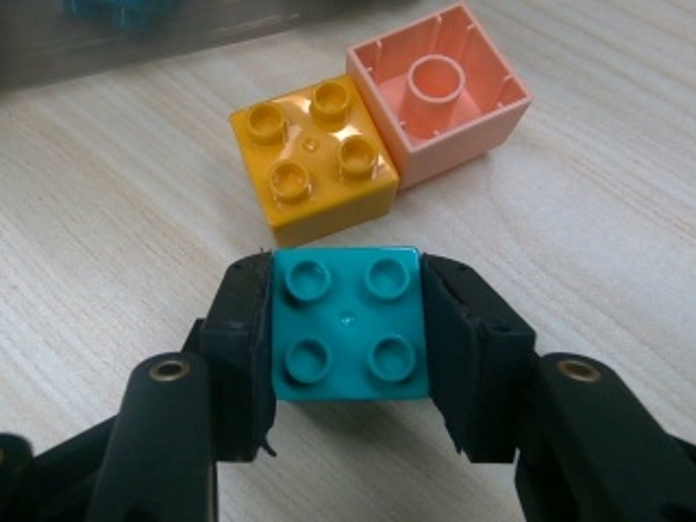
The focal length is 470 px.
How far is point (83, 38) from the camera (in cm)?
12.6
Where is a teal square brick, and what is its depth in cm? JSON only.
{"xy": [346, 290], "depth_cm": 8.8}
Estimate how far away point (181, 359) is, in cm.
7.0
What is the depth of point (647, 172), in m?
0.12
